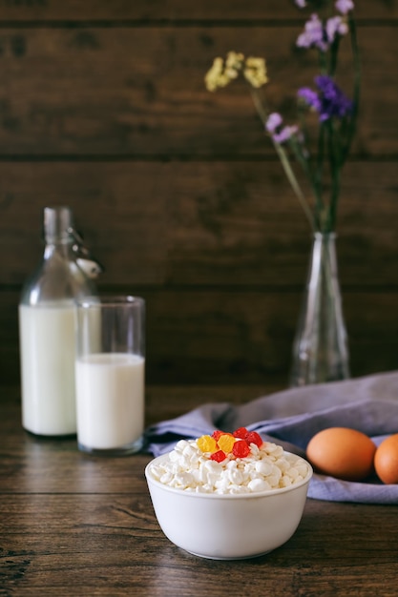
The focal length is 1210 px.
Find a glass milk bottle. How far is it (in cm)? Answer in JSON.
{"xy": [52, 329], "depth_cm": 118.0}
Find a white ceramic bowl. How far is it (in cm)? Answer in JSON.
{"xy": [227, 517], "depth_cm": 88.2}
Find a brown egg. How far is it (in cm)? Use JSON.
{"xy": [342, 453], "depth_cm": 103.8}
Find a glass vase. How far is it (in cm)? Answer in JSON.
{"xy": [321, 320], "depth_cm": 131.4}
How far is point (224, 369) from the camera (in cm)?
155.2
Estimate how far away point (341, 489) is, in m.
1.02
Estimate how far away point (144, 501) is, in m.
1.02
